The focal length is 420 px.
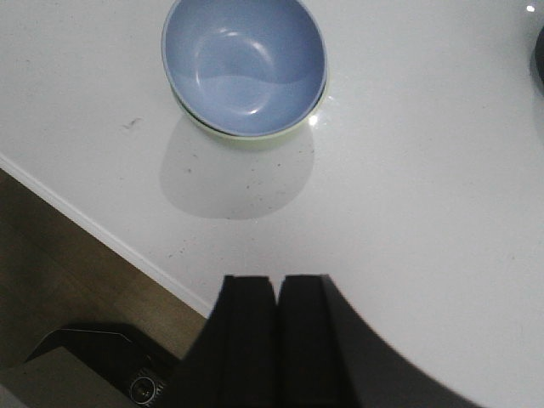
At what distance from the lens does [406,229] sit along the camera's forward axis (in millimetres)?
366

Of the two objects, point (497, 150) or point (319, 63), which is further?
point (497, 150)

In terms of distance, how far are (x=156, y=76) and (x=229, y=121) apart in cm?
10.3

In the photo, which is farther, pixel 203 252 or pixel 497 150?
pixel 497 150

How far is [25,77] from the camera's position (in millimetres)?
413

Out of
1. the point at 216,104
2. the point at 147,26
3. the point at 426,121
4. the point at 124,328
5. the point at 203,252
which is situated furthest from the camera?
the point at 124,328

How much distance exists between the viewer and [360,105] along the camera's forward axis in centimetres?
41.3

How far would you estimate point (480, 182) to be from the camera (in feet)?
1.26

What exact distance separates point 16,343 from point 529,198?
3.586ft

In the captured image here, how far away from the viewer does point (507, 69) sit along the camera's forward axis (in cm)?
43.4

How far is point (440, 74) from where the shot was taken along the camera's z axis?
42.9cm

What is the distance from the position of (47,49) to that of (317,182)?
0.996 feet

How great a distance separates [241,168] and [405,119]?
0.17m

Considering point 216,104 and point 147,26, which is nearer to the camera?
point 216,104

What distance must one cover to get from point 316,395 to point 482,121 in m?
0.40

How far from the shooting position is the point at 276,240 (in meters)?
0.36

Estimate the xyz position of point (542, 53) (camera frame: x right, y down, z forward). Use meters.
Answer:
(0.275, -0.142, 0.424)

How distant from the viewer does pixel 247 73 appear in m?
0.39

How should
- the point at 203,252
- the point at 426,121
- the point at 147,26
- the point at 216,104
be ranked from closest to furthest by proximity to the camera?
1. the point at 203,252
2. the point at 216,104
3. the point at 426,121
4. the point at 147,26

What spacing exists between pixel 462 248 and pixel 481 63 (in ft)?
0.67

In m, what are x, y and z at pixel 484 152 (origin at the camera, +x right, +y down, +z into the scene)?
(0.203, -0.039, 0.396)

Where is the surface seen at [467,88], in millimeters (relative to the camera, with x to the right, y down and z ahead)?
(199, -106, 423)

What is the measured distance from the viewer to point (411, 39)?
17.56 inches
